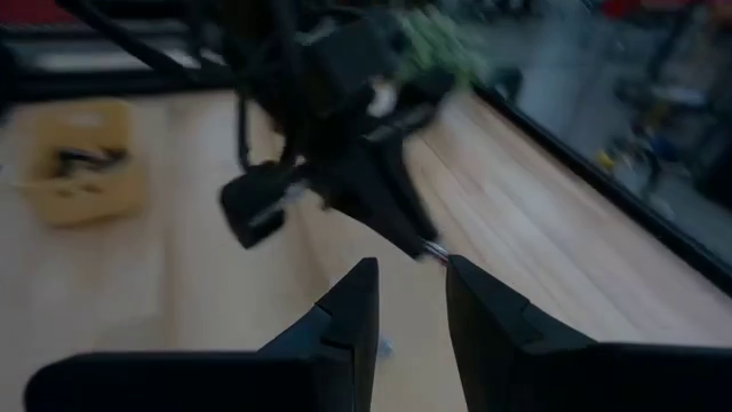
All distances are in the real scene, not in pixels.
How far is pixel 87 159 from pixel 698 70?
11.847 feet

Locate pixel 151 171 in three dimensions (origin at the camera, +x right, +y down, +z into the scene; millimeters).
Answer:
(-257, -44, 437)

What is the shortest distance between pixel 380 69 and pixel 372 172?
64mm

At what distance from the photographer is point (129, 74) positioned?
0.576 metres

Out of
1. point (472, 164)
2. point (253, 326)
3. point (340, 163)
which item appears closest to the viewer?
point (340, 163)

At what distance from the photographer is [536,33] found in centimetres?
416.0

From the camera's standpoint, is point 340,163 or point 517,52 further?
point 517,52

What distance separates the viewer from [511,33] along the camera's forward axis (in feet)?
13.508

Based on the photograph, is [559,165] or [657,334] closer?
[657,334]

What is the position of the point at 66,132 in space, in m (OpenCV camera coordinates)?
(-0.346, -0.087, 0.422)

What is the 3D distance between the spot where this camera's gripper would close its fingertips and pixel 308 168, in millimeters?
147

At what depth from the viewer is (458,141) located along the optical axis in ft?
1.836

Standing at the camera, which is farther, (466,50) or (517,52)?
(517,52)

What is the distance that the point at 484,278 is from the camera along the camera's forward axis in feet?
0.284

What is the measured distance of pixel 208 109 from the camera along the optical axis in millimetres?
557

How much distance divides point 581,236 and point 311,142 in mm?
343

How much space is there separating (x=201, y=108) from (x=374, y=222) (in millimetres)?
421

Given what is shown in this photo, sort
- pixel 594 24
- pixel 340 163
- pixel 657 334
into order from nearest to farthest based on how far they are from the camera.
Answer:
pixel 340 163 < pixel 657 334 < pixel 594 24

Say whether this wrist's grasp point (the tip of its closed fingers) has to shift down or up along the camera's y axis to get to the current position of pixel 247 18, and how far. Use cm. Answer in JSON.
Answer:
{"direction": "up", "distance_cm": 12.7}

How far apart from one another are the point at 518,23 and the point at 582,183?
4.730m

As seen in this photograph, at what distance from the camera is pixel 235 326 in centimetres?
30.0

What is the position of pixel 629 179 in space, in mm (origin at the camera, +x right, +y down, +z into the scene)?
(1341, -149, 1900)

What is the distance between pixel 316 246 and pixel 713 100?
3.088 meters

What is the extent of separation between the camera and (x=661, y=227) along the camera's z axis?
1.414ft

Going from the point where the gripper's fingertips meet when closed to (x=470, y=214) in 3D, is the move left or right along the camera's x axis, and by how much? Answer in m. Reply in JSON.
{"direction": "right", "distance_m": 0.108}

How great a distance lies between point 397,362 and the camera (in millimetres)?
290

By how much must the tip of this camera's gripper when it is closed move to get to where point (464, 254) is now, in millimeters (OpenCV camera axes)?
(88, 29, 275)
